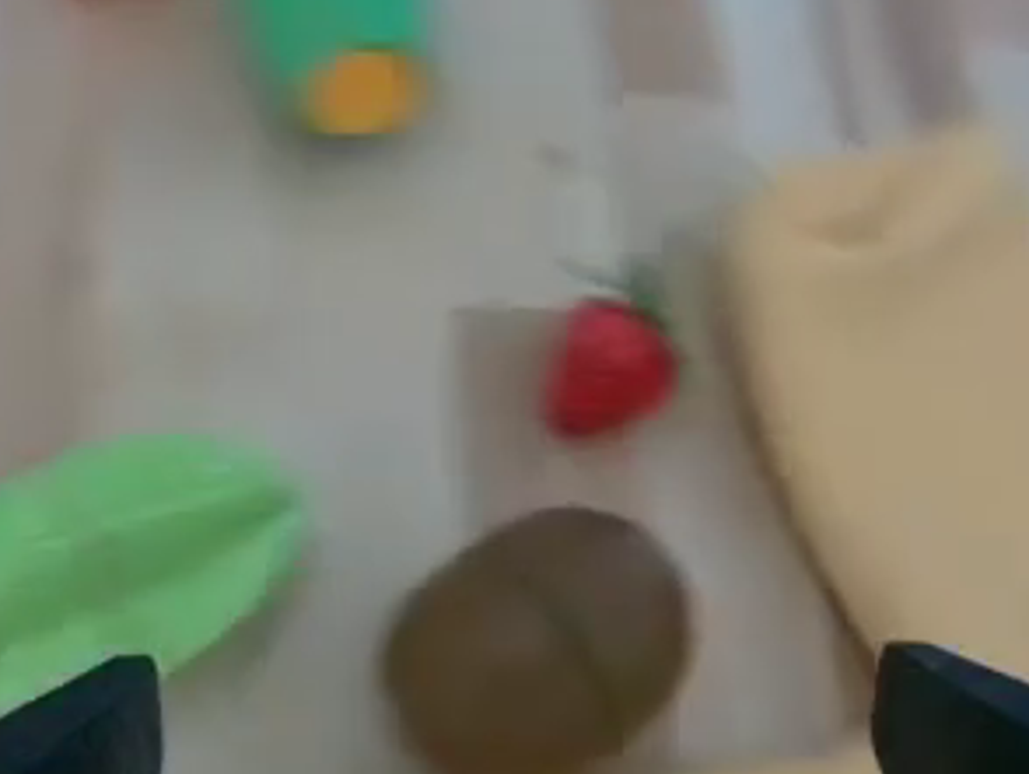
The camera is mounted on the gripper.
Is the red strawberry's width under 4.2 centimeters? (Y/N) Y.
Depth check: which is nearer the camera, the red strawberry or the brown kiwi? brown kiwi
Give me the width of the brown kiwi, please. (in centimeters) Number only. 6.4
